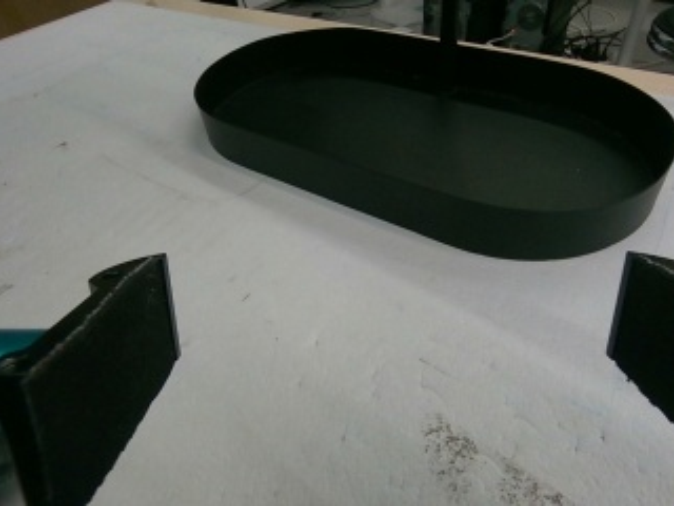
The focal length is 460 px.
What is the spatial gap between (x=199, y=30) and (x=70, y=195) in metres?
0.284

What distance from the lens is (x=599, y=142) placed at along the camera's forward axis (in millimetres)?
266

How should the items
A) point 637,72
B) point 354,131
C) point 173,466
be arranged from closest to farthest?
point 173,466, point 354,131, point 637,72

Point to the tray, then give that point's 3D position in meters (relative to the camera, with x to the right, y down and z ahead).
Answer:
(529, 226), at (0.083, -0.011, 0.195)

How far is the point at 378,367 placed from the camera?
6.94 inches

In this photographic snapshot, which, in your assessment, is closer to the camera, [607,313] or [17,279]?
[607,313]

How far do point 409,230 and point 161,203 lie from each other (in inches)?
5.71

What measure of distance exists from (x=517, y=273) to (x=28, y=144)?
1.143 feet

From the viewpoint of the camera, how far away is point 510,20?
1463 mm

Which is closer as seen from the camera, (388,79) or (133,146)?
(133,146)

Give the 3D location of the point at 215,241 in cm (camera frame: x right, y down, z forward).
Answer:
(-6.3, -0.6, 23.8)

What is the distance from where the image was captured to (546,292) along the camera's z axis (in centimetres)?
19.4

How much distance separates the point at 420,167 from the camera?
0.266 metres

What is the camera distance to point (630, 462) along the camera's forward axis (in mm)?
142

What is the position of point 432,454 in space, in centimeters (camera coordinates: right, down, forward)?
(3.2, 6.7, 15.1)

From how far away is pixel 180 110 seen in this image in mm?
352

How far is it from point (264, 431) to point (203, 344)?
0.049 meters

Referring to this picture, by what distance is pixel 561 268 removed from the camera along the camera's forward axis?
202 mm
